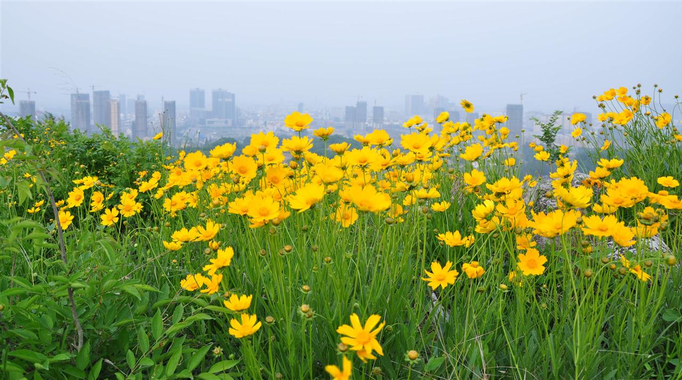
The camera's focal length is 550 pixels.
(1) Give me the depth of the yellow flower at (362, 334).
Solution: approximately 71.2 centimetres
(2) Find the distance between pixel (102, 299) and the camera.
Solution: approximately 93.8 centimetres
(3) Along the viewing direction, how far away is pixel (38, 326)?
Solution: approximately 86.2 centimetres
(4) Estimate the distance that separates the yellow flower at (362, 334) and pixel (38, 326).
Solution: approximately 52.2 centimetres
